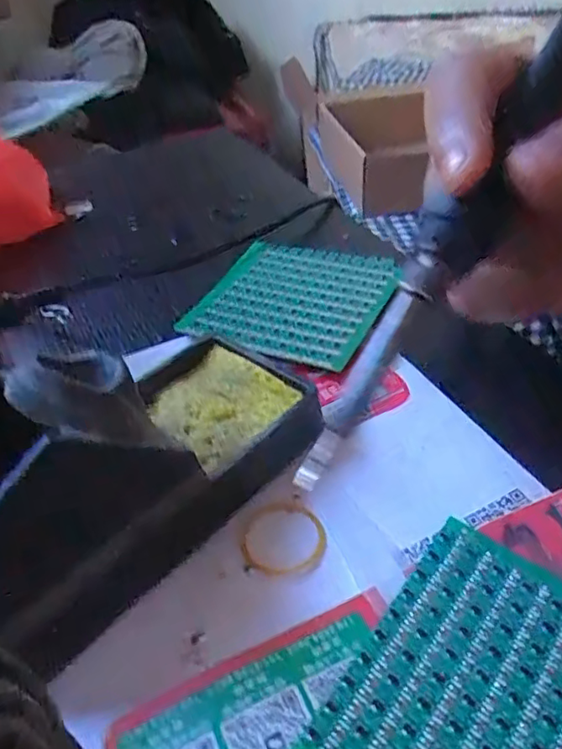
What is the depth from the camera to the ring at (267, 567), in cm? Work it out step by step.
Edge pixels: (240, 539), (327, 539)
Real size across the view ≈ 3.3 cm
Apparent size = 327 − 240 = 87 px
Focal length ≈ 590 px
Distance from the camera = focal length × real size ÷ apparent size = 590 × 3.3 ÷ 87 = 22.4 cm
